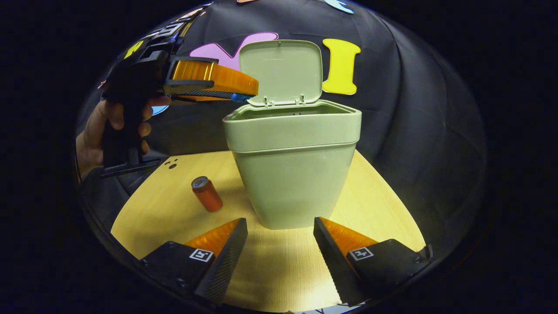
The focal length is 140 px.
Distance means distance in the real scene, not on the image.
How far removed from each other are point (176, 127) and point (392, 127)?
1.094 meters

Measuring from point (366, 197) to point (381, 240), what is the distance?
16.6cm

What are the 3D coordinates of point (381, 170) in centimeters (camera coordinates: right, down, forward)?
(57.3, 5.5, 63.0)

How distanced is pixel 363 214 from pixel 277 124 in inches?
13.27

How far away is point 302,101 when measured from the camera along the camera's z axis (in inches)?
12.02

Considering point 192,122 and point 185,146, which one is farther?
point 185,146

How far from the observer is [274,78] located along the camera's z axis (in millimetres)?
268

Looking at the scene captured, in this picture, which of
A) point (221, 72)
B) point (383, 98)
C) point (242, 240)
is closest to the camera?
point (221, 72)

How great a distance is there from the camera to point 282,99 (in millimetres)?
302

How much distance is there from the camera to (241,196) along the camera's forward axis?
1.401 feet

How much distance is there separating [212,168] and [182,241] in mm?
395

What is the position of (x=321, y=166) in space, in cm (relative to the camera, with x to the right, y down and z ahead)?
(6.0, 0.8, 18.9)

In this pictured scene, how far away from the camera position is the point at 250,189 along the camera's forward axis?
0.222 meters

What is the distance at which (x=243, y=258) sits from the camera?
0.231 m

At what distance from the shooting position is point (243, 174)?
7.98 inches

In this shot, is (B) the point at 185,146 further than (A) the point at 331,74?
Yes

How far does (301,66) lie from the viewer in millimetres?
249

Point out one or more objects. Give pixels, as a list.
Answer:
- bench (279, 270)
